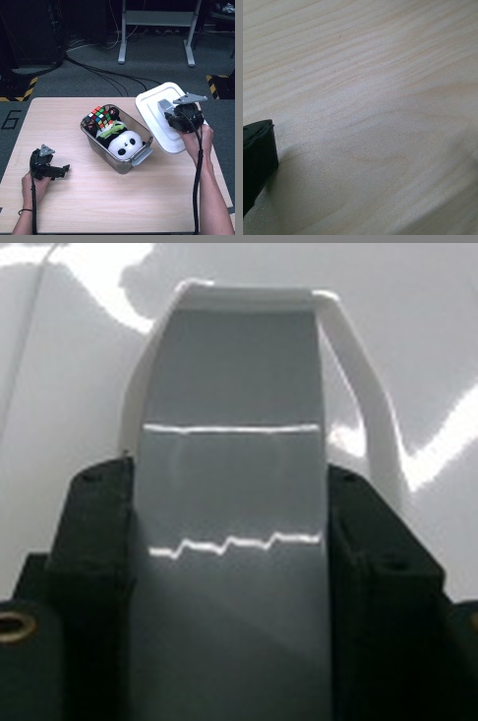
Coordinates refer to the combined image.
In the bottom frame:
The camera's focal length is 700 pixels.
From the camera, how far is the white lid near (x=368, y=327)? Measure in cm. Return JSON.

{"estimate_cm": 16.1}

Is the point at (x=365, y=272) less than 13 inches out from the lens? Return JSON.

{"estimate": true}

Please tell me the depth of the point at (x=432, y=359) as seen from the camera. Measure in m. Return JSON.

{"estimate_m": 0.156}

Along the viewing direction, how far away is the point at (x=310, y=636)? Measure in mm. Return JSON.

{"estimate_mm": 82}

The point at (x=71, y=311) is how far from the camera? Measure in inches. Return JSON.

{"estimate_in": 6.3}

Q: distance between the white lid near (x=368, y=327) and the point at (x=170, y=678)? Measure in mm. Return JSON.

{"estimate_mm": 106}

